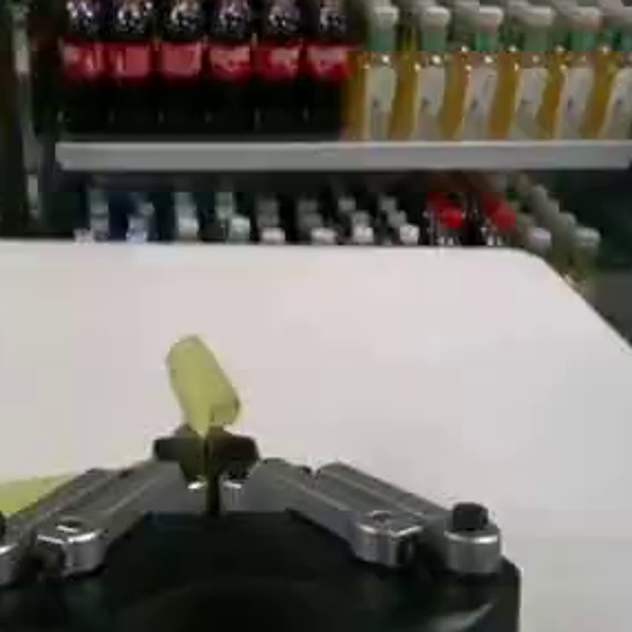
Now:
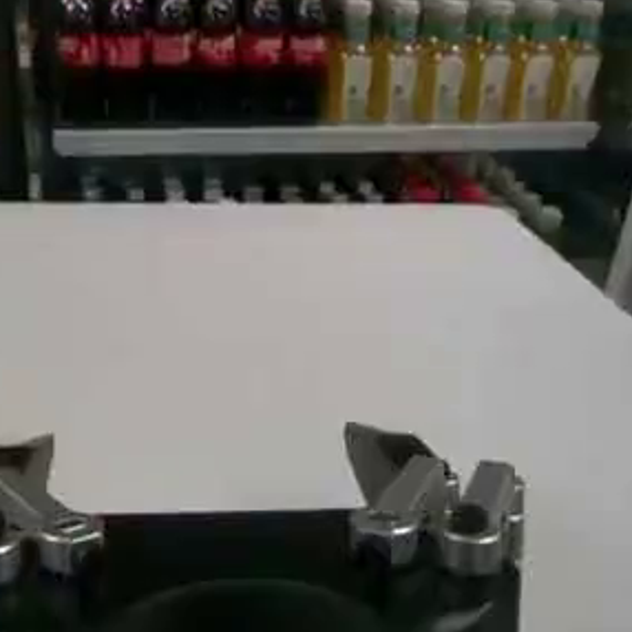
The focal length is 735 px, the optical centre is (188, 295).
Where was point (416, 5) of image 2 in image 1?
[446, 13]
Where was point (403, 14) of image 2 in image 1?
[431, 22]
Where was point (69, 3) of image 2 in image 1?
[74, 9]
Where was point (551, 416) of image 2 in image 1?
[594, 548]
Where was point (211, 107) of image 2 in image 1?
[223, 119]
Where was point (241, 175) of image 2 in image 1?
[256, 189]
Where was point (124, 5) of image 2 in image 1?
[132, 12]
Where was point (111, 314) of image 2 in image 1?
[80, 389]
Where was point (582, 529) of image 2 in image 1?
out of view
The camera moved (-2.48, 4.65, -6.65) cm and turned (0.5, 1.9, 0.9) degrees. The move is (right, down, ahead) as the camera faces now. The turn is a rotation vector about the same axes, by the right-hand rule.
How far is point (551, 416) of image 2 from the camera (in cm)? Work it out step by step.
Same point in image 1: (594, 548)
Lens distortion: small
With the camera's turn undone = (594, 548) rotated by (-0.5, -1.9, -0.9) degrees = (568, 545)
Parallax in y = 545 - 416 = 129 px
Pixels from centre = 545 - 295 = 250 px
Depth = (focal length × move down - pixels from centre × move ahead) / parallax = (735 × 4.65 - 250 × (-6.65)) / 129 = (3417.75 - (-1662.5)) / 129 = 5080.25 / 129 = 39.4 cm
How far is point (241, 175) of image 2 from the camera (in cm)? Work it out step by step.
Same point in image 1: (256, 189)
Lens distortion: small
With the camera's turn undone = (256, 189) rotated by (-0.5, -1.9, -0.9) degrees = (230, 195)
Parallax in y = 195 - 175 = 20 px
Pixels from centre = 195 - 295 = -100 px
Depth = (focal length × move down - pixels from centre × move ahead) / parallax = (735 × 4.65 - (-100) × (-6.65)) / 20 = (3417.75 - 665) / 20 = 2752.75 / 20 = 137.6 cm
